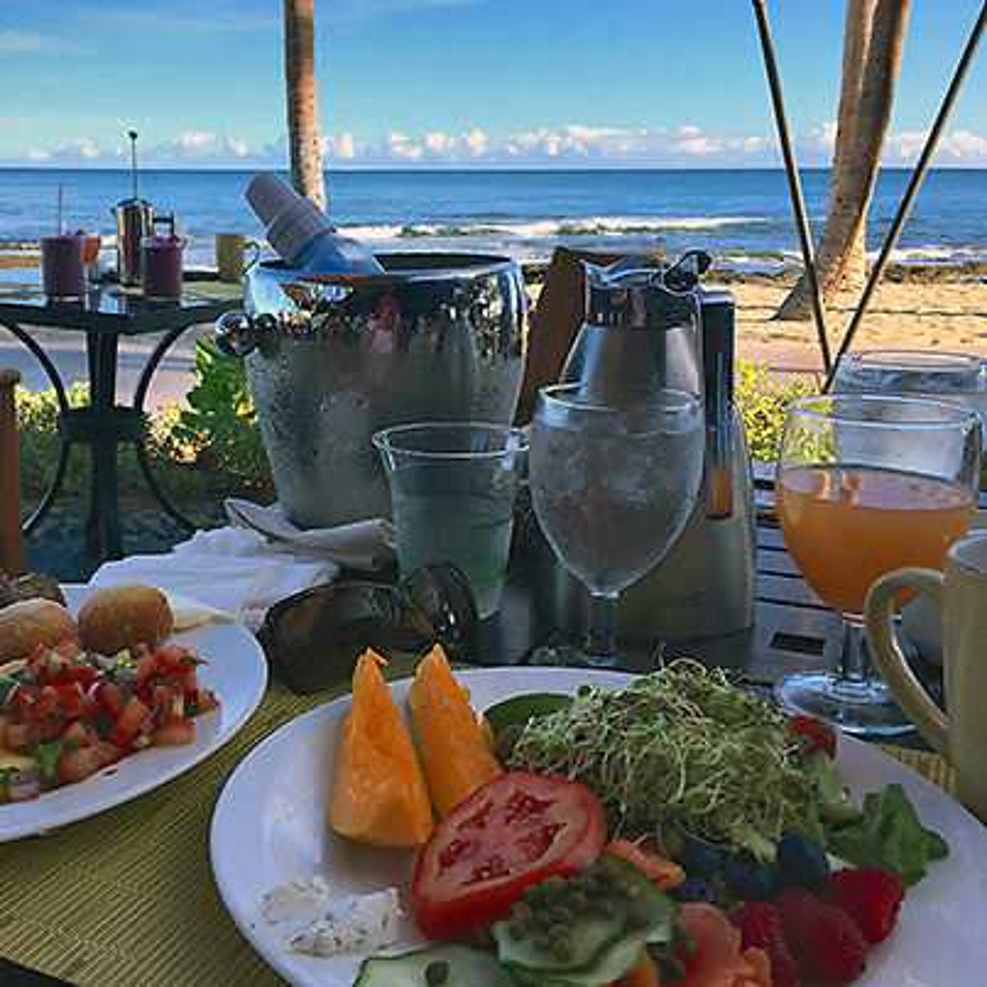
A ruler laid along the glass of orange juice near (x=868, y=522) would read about 17.7 centimeters.
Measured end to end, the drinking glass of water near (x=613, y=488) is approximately 14.9 centimeters.
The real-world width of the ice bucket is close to 19.8 centimeters.
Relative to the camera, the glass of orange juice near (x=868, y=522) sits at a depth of 89.9 centimeters.
